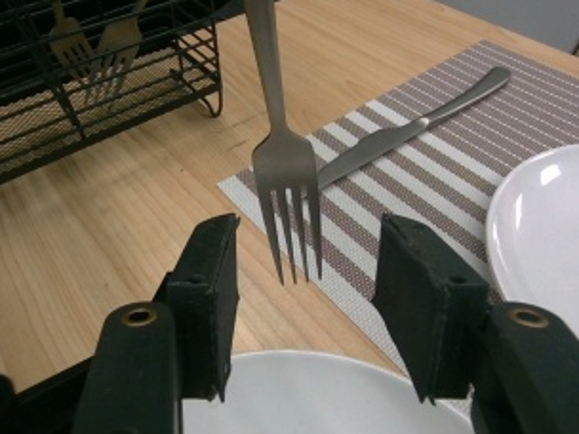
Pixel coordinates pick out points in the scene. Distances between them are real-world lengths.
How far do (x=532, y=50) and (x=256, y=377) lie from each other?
1.250ft

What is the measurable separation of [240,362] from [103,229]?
0.13 meters

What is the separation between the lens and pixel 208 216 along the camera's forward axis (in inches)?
9.94

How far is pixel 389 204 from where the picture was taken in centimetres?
25.9

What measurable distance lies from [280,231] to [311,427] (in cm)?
11.4

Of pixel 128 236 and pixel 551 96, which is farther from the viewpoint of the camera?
pixel 551 96

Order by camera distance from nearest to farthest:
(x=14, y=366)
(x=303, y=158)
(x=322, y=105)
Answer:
(x=303, y=158)
(x=14, y=366)
(x=322, y=105)

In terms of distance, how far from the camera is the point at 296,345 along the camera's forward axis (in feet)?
0.66

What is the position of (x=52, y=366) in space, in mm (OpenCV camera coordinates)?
(-114, 72, 193)

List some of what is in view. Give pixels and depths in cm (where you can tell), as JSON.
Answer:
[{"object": "black wire basket", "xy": [63, 98]}, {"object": "knife", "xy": [404, 136], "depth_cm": 29.4}]

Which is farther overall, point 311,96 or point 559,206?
point 311,96

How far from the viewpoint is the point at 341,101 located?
12.93 inches

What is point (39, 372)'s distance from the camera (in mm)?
191

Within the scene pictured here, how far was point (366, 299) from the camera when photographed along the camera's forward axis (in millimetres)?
216

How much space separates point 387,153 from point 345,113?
0.05 meters

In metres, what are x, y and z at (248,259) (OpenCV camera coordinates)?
(-0.023, 0.024, 0.232)

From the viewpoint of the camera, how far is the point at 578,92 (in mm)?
337

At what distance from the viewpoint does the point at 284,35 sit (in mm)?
400
